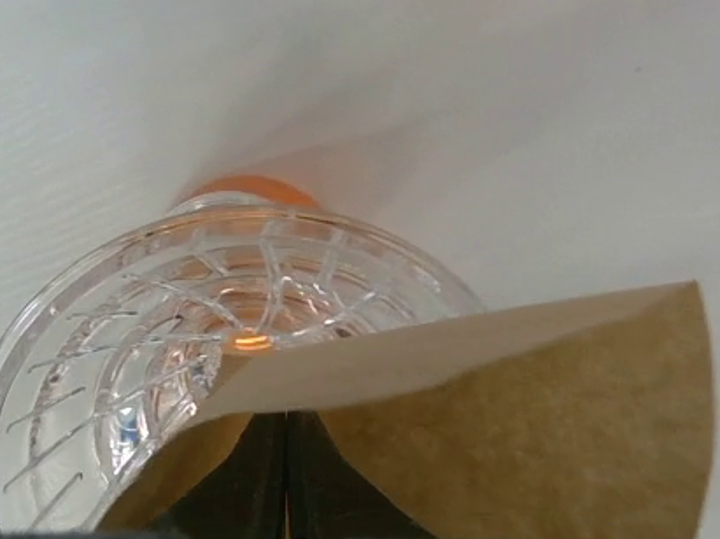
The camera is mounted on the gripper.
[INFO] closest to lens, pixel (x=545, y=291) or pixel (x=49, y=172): pixel (x=49, y=172)
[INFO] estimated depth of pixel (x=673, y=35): 33.7 centimeters
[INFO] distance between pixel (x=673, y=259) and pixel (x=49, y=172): 30.3 centimeters
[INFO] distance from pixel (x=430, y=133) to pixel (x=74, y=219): 16.6 centimeters
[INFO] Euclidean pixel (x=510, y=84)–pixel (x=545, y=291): 10.0 centimeters
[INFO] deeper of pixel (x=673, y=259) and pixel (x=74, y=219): pixel (x=673, y=259)
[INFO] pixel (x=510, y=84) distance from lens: 32.7 centimeters
